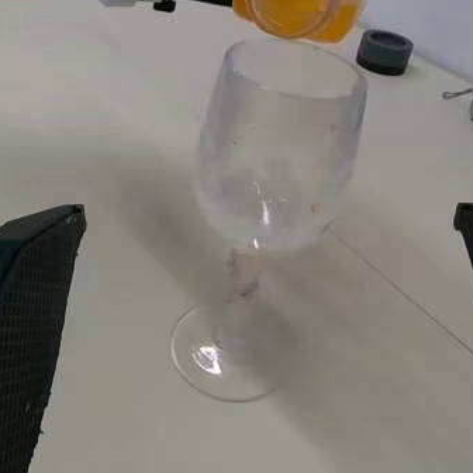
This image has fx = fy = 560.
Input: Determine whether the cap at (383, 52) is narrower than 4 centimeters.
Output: No.
